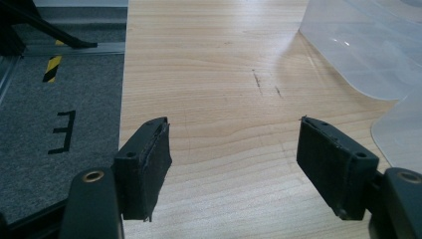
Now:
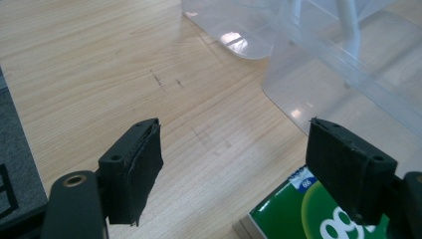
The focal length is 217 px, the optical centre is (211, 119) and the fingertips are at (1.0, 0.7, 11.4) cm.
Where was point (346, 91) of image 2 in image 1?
out of view
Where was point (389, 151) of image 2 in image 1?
out of view
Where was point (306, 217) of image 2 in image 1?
out of view
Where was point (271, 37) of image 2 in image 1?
[399, 86]
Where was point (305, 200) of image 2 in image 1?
out of view
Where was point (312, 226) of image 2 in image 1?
out of view
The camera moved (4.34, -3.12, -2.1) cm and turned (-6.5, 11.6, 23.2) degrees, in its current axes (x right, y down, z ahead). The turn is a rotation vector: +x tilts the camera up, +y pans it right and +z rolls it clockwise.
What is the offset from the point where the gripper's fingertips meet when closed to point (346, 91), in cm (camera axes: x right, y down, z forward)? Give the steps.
Same point in image 1: out of view, so can't triangulate
Depth by eye ≈ 17.7 cm
Right of the camera ≈ 11.2 cm
Down from the camera ≈ -2.4 cm
From the fingertips = (right, down, depth) - fingertips = (11.2, -2.4, 17.7) - (1.0, 0.7, 11.4) = (10.2, -3.1, 6.3) cm
Is that point where the fingertips would close? no
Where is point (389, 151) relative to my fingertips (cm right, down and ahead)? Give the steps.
Same point in image 1: out of view, so can't triangulate
Depth by eye ≈ 17.2 cm
Right of the camera ≈ 14.3 cm
Down from the camera ≈ 2.6 cm
From the fingertips = (right, down, depth) - fingertips = (14.3, 2.6, 17.2) - (1.0, 0.7, 11.4) = (13.3, 1.9, 5.8) cm
Is that point where the fingertips would close? no
